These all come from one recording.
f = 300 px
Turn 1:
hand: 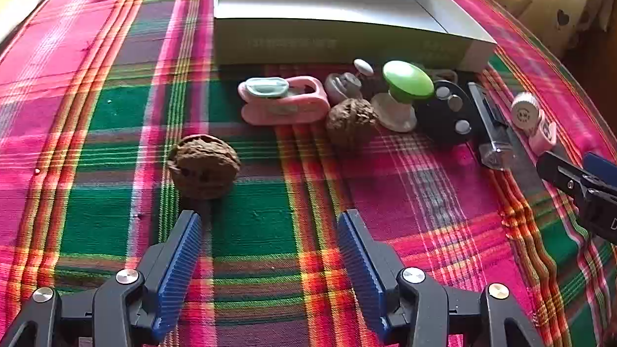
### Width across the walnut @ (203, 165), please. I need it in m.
~0.030 m

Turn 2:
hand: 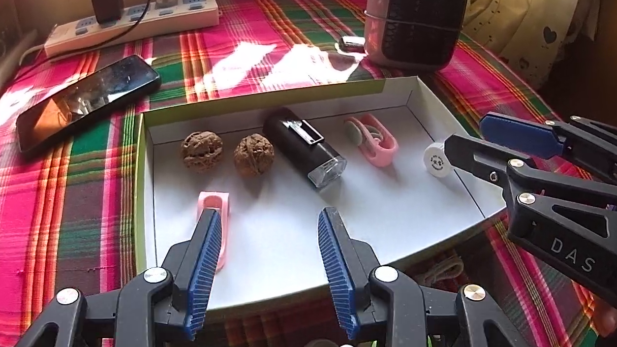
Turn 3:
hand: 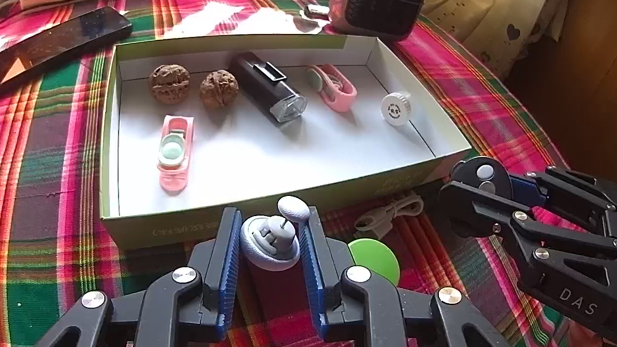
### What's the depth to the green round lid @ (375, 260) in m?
~0.131 m

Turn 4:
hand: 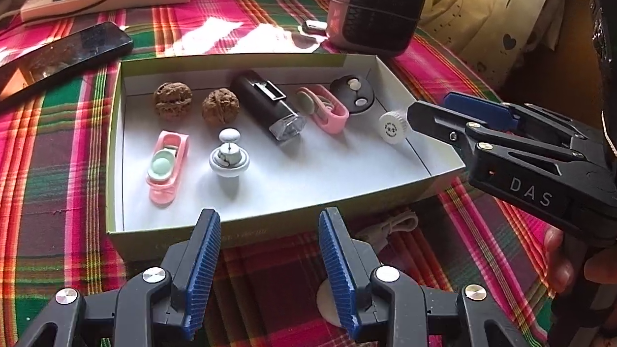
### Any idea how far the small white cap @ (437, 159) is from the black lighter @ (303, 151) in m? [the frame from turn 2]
~0.106 m

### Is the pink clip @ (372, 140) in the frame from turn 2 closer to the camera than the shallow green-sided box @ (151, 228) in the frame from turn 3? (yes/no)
no

